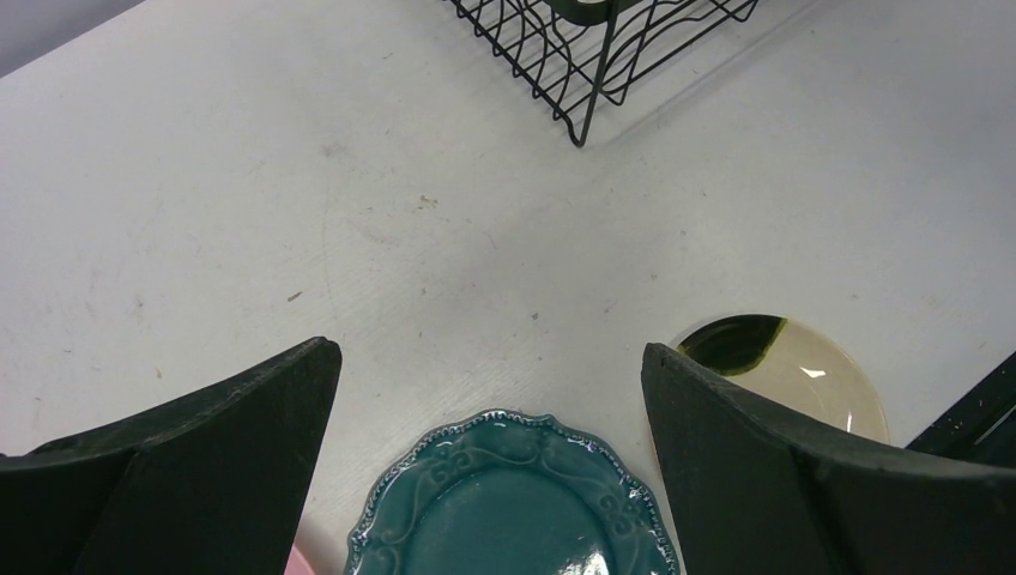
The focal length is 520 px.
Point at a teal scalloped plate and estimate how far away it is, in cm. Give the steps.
Pixel: (509, 497)
Edges: (372, 492), (649, 492)
Size in the image = 649 - 372 = 277 px
Real size ≈ 17.6 cm
Distance from the camera = focal length * real size / size in the image = 520 * 17.6 / 277 = 33.0 cm
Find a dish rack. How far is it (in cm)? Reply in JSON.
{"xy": [580, 47], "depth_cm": 45.0}
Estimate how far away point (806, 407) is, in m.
0.353
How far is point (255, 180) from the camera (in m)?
0.431
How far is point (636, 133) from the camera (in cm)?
42.6
